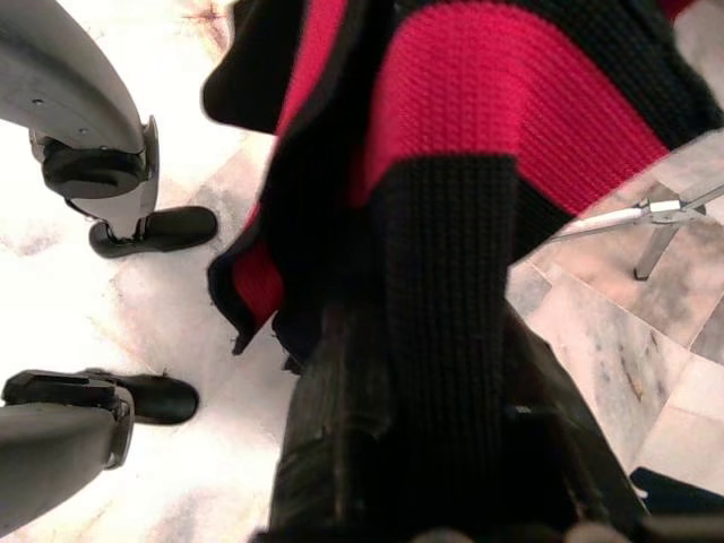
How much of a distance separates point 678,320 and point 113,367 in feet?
3.327

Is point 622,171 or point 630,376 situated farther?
point 630,376

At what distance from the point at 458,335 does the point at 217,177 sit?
0.774 metres

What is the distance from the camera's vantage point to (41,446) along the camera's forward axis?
0.903ft

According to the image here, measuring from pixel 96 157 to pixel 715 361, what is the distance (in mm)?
1086

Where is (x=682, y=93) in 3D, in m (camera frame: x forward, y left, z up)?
(0.062, -0.044, 0.023)

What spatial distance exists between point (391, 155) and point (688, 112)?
0.138 ft

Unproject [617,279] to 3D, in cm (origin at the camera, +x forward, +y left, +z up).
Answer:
(89.3, -50.0, -2.8)

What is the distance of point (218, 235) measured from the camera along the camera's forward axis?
742mm

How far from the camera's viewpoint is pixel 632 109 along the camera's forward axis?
0.203ft

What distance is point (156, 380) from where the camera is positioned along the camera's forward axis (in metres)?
0.648

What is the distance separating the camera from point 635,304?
2.922 ft

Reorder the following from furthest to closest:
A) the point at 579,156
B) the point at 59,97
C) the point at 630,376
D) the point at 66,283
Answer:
the point at 630,376, the point at 66,283, the point at 59,97, the point at 579,156

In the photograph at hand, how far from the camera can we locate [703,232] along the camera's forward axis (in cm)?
94.2

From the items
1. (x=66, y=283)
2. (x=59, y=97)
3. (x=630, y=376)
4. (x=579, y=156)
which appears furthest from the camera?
(x=630, y=376)

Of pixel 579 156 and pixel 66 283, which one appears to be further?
pixel 66 283

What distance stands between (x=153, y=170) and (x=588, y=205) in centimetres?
40.3

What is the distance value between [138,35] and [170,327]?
0.504 meters

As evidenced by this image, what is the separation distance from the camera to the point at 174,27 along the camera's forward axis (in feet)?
2.615

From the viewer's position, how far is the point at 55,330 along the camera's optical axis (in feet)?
2.149

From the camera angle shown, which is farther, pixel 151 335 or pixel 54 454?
pixel 151 335

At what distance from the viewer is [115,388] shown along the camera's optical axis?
40.4cm

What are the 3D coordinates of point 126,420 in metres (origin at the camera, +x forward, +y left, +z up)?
(0.410, 0.211, -0.139)
